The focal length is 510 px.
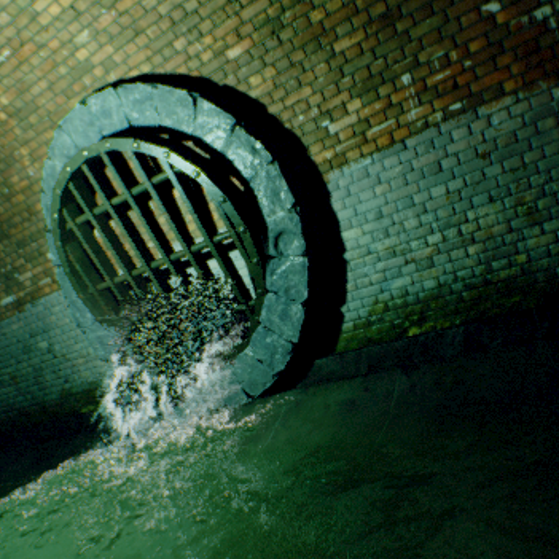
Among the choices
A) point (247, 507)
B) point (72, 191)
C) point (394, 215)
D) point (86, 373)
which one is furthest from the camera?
point (86, 373)

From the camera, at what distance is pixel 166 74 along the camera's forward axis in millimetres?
5117

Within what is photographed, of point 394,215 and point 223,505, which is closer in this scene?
point 223,505

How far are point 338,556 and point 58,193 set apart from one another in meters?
4.51

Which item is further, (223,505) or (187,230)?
(187,230)

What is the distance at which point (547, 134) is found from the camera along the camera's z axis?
367 cm

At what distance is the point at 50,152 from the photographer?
19.4ft

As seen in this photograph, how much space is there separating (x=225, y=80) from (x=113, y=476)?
420 centimetres

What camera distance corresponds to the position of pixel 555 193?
3.71 meters

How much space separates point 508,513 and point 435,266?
228 centimetres

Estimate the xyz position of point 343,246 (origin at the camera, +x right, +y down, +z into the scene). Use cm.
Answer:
(62, -30, 478)

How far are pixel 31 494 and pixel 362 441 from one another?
4.42 m

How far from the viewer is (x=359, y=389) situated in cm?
458

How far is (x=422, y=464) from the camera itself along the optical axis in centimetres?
320

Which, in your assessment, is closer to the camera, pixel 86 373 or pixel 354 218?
pixel 354 218

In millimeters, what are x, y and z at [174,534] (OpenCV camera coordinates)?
(-783, 1964, 3943)

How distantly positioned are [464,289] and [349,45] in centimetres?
223

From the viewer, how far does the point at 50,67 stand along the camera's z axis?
5425mm

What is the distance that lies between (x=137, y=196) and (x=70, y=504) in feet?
10.3

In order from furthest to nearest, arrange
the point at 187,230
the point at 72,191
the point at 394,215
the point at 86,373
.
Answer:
the point at 86,373 > the point at 72,191 > the point at 187,230 > the point at 394,215

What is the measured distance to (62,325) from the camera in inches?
285

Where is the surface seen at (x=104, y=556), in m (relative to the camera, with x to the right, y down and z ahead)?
(-1.32, 2.15, 4.03)

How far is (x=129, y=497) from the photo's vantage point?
15.9 feet
